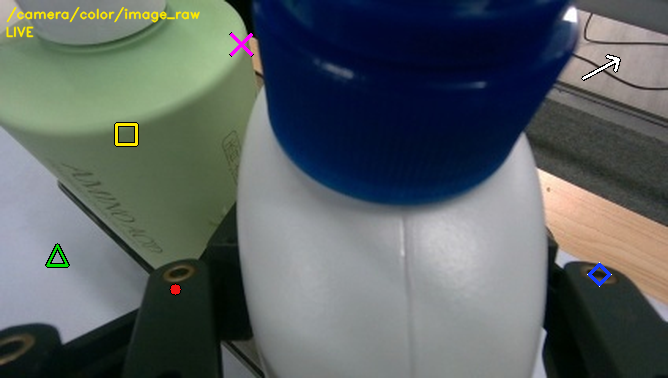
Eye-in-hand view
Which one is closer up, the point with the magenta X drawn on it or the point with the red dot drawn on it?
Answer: point with the red dot drawn on it
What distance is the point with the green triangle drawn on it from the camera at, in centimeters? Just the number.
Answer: 26.3
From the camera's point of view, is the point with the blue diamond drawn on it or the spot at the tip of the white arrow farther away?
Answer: spot at the tip of the white arrow
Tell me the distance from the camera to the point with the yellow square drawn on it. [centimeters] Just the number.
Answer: 9.0
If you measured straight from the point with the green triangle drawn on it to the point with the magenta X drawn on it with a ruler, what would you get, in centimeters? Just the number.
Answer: 26.1
